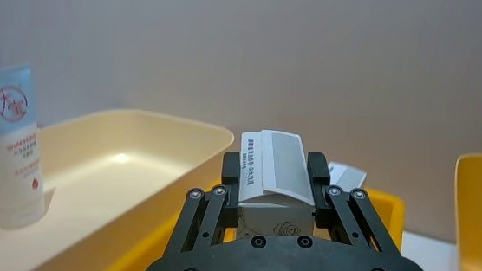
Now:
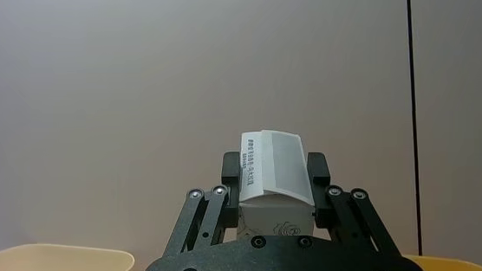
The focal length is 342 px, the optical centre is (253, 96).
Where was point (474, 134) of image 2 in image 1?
out of view
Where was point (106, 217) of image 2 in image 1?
[203, 90]
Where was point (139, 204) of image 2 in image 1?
[241, 79]
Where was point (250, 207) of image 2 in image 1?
moved
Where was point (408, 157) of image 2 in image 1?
out of view
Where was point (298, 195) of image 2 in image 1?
moved
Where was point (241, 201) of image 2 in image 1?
moved
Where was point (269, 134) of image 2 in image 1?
moved
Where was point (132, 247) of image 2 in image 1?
[230, 124]
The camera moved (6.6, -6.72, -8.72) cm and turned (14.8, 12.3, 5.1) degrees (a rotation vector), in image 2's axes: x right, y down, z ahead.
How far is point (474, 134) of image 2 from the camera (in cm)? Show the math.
Match in image 1: out of view, so can't triangulate
Estimated depth ≈ 40.4 cm
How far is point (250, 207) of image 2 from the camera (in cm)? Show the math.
Match in image 1: it moved, so can't triangulate
Estimated depth ≈ 14.9 cm
